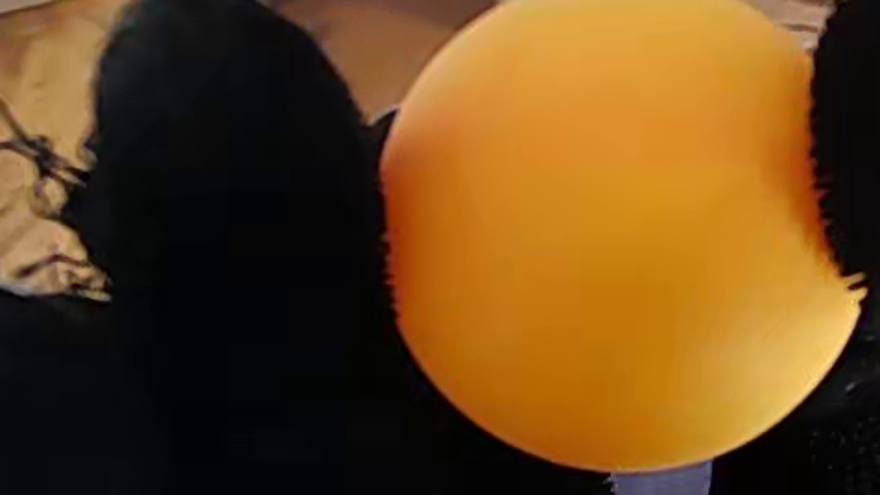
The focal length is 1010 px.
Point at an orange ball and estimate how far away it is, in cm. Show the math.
Pixel: (626, 301)
Edges: (392, 269), (812, 184)
Span in the image = √((812 − 392)² + (269 − 184)²) = 429 px
Actual span ≈ 3.9 cm
Distance = focal length × actual span / span in the image = 1010 × 3.9 / 429 = 9.2 cm
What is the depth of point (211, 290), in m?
0.09
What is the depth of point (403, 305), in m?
0.09
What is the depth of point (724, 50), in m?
0.09
